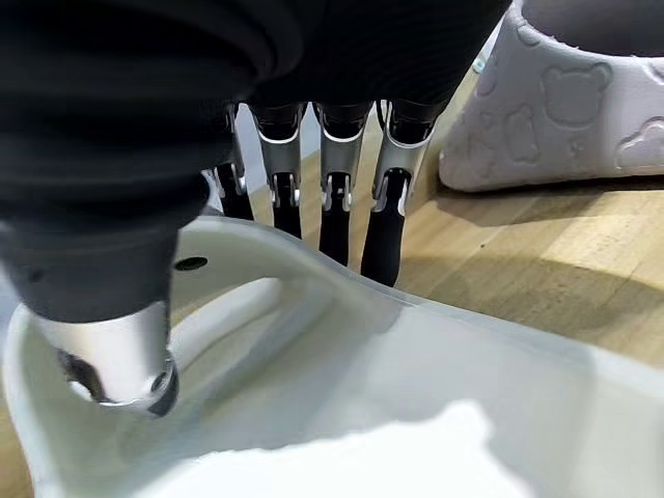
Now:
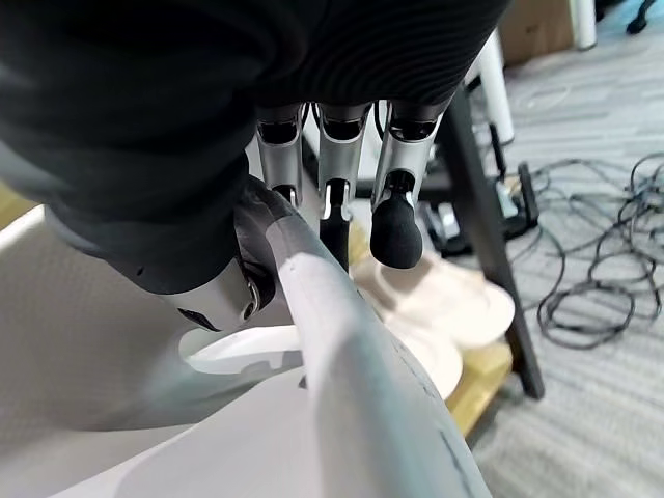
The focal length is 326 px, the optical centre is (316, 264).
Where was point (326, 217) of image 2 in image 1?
moved
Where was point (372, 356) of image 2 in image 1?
moved
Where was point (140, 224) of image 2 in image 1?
on the gripper
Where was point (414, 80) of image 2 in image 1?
on the gripper
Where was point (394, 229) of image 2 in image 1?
moved
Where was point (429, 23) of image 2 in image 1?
on the gripper
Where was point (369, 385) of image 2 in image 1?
moved
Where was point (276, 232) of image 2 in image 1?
moved
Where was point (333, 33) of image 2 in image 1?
on the gripper
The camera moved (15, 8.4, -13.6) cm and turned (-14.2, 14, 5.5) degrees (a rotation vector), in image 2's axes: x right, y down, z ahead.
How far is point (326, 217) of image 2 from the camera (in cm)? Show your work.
In image 1: it moved, so can't triangulate
Estimated depth ~ 16.1 cm
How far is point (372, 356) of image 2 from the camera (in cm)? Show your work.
In image 1: it moved, so can't triangulate
Estimated depth ~ 5.4 cm
